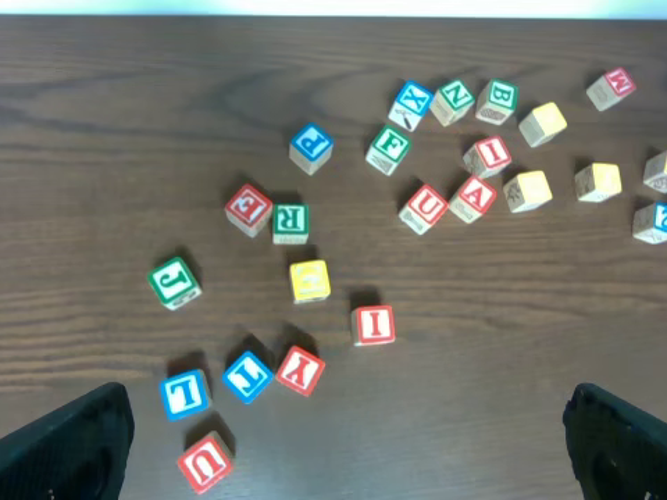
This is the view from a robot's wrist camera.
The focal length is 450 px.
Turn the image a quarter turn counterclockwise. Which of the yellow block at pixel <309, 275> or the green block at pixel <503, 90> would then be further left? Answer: the green block
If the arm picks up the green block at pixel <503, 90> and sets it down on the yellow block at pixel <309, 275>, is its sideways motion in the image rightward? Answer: no
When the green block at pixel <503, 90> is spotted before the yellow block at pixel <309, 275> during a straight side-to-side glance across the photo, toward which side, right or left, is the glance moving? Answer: left
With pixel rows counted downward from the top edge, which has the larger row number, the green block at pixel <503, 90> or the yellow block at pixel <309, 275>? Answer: the yellow block
